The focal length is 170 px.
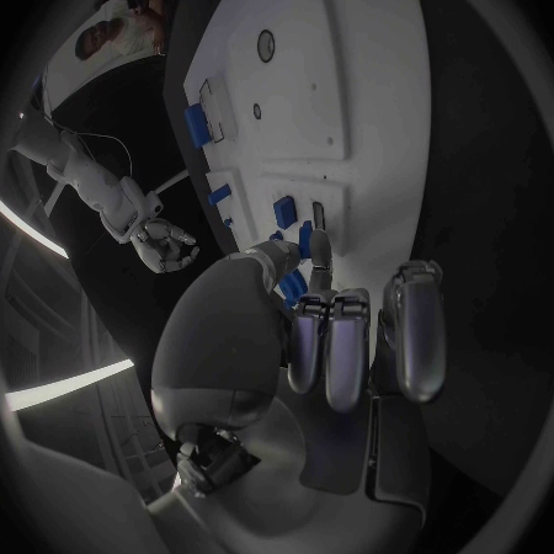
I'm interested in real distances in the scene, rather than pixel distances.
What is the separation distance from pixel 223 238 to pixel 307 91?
1.763 ft

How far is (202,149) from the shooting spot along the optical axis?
1.111 feet

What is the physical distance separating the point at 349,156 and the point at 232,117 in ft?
0.529

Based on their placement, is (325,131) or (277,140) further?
(277,140)

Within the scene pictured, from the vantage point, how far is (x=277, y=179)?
0.520 feet

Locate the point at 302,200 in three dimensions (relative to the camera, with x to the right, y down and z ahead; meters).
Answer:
(0.023, -0.056, 0.145)

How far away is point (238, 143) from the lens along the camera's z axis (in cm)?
19.5

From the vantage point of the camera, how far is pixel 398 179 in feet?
0.252

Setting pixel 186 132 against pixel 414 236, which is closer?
pixel 414 236

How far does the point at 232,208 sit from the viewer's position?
29.8 cm

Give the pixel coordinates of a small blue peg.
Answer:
[307,240]

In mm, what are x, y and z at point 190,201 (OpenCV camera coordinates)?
(-802, -552, 1362)

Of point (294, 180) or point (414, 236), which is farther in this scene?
point (294, 180)

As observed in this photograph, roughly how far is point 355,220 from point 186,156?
0.610 metres

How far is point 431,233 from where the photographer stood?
7.8 cm

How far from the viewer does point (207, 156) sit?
0.307 meters

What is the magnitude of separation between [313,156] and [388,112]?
6.0 centimetres

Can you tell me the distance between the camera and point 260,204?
0.767 ft
